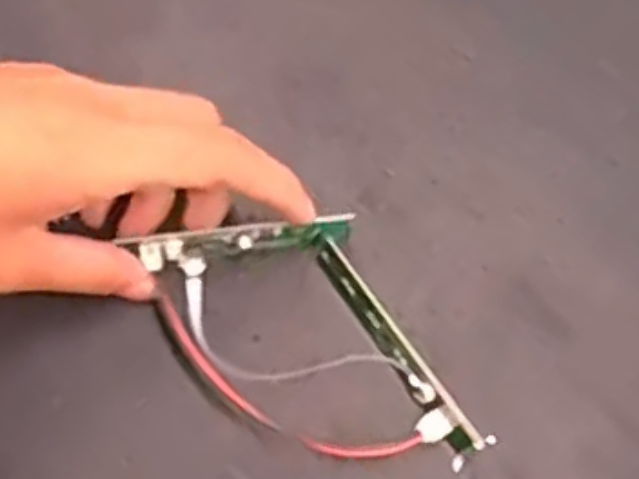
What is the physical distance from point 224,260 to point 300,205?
4.4 cm

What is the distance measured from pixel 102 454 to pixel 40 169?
10.8 cm

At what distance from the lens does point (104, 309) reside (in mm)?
354

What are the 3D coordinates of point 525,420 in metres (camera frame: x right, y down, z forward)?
(0.068, 0.060, 0.354)

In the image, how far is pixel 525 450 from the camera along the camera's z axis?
351mm

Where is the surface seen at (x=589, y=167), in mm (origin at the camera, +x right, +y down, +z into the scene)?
(96, -26, 380)

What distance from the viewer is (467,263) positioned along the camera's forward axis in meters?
0.371

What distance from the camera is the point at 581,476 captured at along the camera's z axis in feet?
1.146

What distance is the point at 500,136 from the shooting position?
15.12 inches

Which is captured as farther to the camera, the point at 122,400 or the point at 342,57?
the point at 342,57

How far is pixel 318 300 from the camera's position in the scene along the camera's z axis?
36.6 cm

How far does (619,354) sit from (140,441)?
0.542ft

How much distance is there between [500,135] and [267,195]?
102 millimetres

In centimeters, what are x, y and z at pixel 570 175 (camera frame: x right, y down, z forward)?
(8.9, -2.3, 37.9)

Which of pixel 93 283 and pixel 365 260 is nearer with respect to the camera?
pixel 93 283

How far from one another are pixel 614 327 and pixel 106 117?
18.6cm

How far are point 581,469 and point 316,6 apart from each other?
193 mm

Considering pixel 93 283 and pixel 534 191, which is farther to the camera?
pixel 534 191

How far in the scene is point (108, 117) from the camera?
0.306 meters

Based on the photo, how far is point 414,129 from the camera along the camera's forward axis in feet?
1.265

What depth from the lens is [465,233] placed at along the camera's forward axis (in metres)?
0.375
